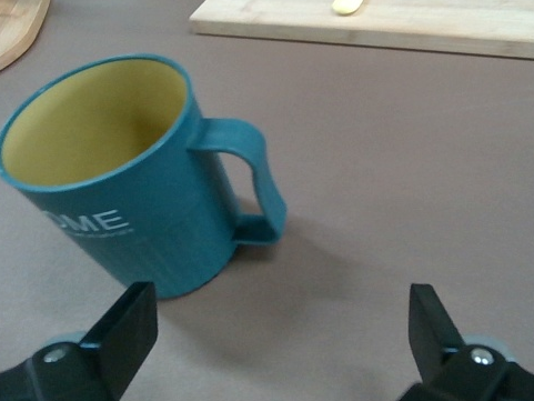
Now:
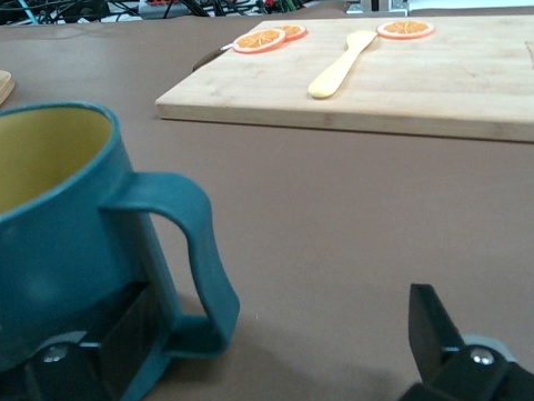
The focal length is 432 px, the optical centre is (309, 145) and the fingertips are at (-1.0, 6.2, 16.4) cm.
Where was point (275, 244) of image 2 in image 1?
[308, 156]
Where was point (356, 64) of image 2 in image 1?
out of view
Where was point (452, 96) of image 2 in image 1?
[469, 12]
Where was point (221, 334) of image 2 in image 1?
[275, 230]
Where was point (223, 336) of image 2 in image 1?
[276, 230]
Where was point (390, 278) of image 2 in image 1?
[403, 188]
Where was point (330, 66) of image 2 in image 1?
out of view
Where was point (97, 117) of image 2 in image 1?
[170, 71]
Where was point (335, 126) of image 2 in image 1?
[359, 42]
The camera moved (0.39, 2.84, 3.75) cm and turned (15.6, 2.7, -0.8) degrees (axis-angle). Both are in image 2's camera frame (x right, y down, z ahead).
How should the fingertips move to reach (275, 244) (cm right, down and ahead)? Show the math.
Match in image 1: (308, 156)
Lens distortion: small
With the camera's turn undone = (308, 156) rotated by (-15.6, -2.7, 0.8) degrees = (286, 278)
Shift in y = 278 - 244 = 34 px
Pixels from centre = 278 - 145 = 133 px
Depth = (focal length × move down - pixels from centre × move ahead) / shift = (432 × 2.84 - 133 × 3.75) / 34 = (1226.88 - 498.75) / 34 = 728.13 / 34 = 21.4 cm
Right of the camera = (x - centre x) × depth / focal length = (275 - 309) × 21.4 / 432 = -1.7 cm
Down from the camera = (y - centre y) × depth / focal length = (244 - 145) × 21.4 / 432 = 4.9 cm
Offset = (right, down, depth) - fingertips = (-1.7, 4.9, 21.4) - (-1.0, 6.2, 16.4) = (-0.7, -1.3, 5.0) cm
Between the fingers? no
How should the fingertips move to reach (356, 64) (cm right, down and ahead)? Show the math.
Match in image 1: out of view, so can't triangulate
Estimated depth ≈ 38.4 cm
Right of the camera = (x - centre x) × depth / focal length = (356 - 309) × 38.4 / 432 = 4.2 cm
Down from the camera = (y - centre y) × depth / focal length = (64 - 145) × 38.4 / 432 = -7.2 cm
Offset = (right, down, depth) - fingertips = (4.2, -7.2, 38.4) - (-1.0, 6.2, 16.4) = (5.2, -13.4, 22.0) cm
Between the fingers? no
